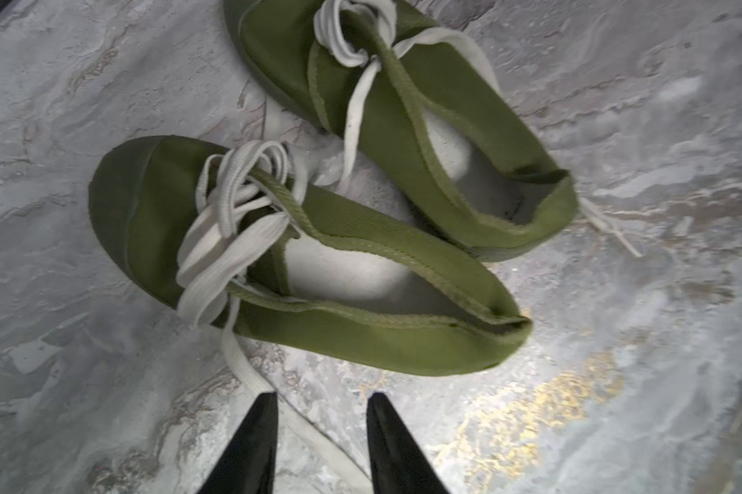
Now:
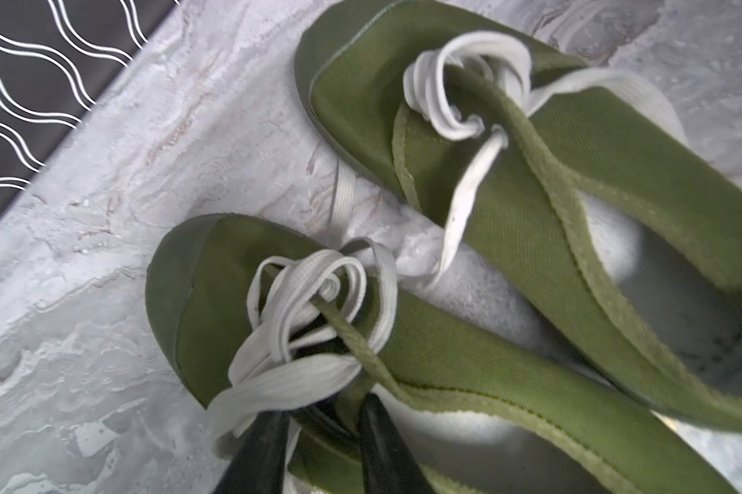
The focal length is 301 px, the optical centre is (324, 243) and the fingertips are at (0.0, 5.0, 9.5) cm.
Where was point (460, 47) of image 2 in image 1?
out of view
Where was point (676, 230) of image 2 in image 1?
[482, 138]
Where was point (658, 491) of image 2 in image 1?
[461, 283]
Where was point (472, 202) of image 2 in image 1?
[361, 112]
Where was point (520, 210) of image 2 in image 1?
[388, 117]
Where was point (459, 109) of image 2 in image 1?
[352, 45]
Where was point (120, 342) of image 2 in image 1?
[54, 266]
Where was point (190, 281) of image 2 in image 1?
[137, 193]
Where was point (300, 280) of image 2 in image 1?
[239, 159]
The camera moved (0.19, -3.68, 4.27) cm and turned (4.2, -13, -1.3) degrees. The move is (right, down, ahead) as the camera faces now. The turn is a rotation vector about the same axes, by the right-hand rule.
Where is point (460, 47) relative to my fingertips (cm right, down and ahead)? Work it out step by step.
Match in image 1: out of view, so can't triangulate
Depth ≈ 10.5 cm
Right of the camera ≈ 4.8 cm
Down from the camera ≈ -6.4 cm
From the fingertips = (right, down, depth) − fingertips = (4.8, -6.4, 10.5) − (0.0, 5.0, 9.5) = (4.8, -11.4, 1.0) cm
Between the fingers? no
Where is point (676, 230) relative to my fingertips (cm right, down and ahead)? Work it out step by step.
Match in image 1: (482, 138)
Lens distortion: small
Corrected for the turn = (482, 138) rotated by (-4.2, 13, 1.3) degrees = (580, 152)
Disparity in x = 580 − 676 = -96 px
Pixels from centre = 580 − 324 = 256 px
Depth = (focal length × move right − pixels from centre × move ahead) / disparity = (301 × 0.19 − 256 × 4.27) / (-96) = (57.19 − 1093.12) / (-96) = -1035.93 / (-96) = 10.8 cm
Right of the camera = (x − centre x) × depth / focal length = (676 − 324) × 10.8 / 301 = 12.6 cm
Down from the camera = (y − centre y) × depth / focal length = (230 − 243) × 10.8 / 301 = -0.5 cm
From the fingertips = (right, down, depth) − fingertips = (12.6, -0.5, 10.8) − (0.0, 5.0, 9.5) = (12.6, -5.5, 1.3) cm
Between the fingers? no
